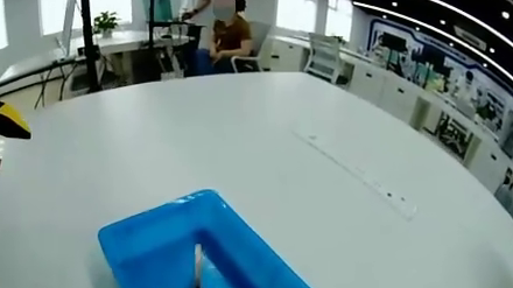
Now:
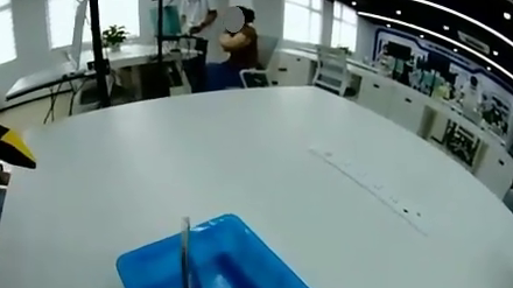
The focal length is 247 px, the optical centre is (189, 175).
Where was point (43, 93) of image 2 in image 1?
[34, 80]
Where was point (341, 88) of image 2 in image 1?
[333, 76]
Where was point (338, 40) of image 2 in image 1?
[332, 29]
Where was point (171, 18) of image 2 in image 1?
[163, 4]
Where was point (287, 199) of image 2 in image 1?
[269, 179]
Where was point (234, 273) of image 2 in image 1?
[213, 247]
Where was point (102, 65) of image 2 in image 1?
[92, 51]
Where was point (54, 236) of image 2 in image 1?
[43, 214]
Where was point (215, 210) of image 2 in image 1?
[195, 185]
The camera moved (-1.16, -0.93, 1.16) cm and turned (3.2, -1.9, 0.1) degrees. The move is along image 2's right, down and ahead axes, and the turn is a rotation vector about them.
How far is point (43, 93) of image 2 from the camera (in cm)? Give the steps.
Match in image 1: (34, 80)
Lens distortion: too large to triangulate
Depth by eye ≈ 343.0 cm
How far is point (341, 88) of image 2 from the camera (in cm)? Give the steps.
Match in image 1: (333, 76)
Lens distortion: too large to triangulate
Depth by eye ≈ 223.4 cm
